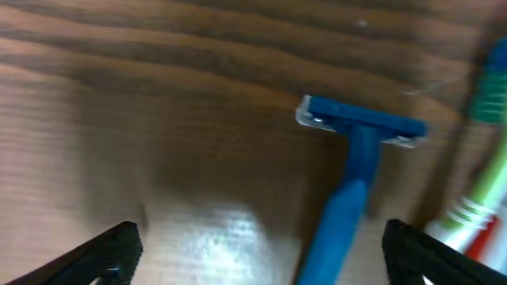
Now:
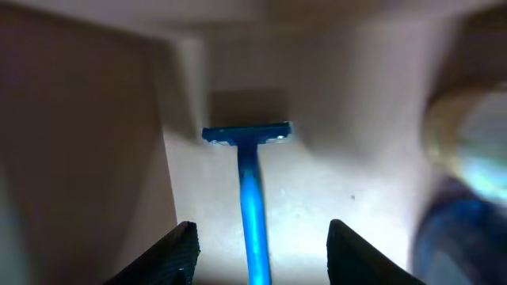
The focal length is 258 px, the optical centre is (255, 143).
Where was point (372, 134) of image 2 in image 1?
out of view
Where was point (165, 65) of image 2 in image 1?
out of view
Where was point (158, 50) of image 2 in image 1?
out of view
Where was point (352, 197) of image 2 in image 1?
out of view
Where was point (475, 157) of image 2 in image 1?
out of view
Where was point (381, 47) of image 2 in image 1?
out of view
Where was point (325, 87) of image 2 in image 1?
out of view
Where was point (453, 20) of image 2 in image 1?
out of view
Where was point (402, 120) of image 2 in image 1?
out of view
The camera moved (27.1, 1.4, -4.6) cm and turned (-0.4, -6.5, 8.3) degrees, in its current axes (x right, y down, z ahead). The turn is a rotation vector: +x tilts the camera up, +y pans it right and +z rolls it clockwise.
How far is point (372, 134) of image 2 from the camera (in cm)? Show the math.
Match in image 1: out of view, so can't triangulate
Depth by eye ≈ 12.3 cm
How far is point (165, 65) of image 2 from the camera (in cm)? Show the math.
Match in image 1: out of view, so can't triangulate
Depth by eye ≈ 12.2 cm
